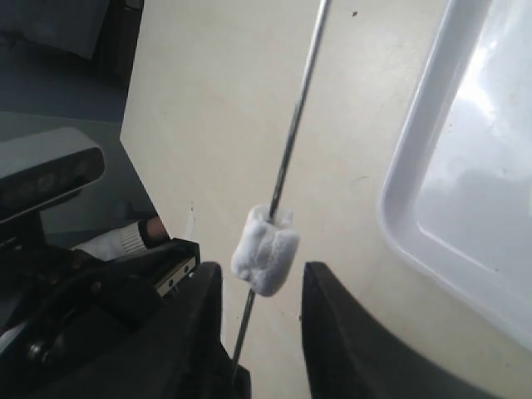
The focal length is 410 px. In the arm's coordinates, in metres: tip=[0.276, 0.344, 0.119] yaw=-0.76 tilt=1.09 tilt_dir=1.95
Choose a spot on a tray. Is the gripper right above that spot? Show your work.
Tray: at (455, 207)
Where the gripper would land: (505, 260)
Offset right in the picture ≈ -0.025 m
Offset up in the picture ≈ 0.023 m
Picture right, in the arm's axes = (cos(yaw), sin(yaw)) = (cos(-0.76), sin(-0.76)) = (0.725, -0.689)
Picture up, in the arm's axes = (-sin(yaw), cos(yaw)) = (0.689, 0.725)
Move = offset right × picture right + offset up × picture up = -0.025 × (0.725, -0.689) + 0.023 × (0.689, 0.725) = (-0.002, 0.034) m
Target = tip + move = (0.276, 0.344) + (-0.002, 0.034) = (0.274, 0.378) m
Length of the move = √((-0.002)² + 0.034²) = 0.034 m
Lined up (within 0.02 m)? 0.034 ≥ 0.02, so no
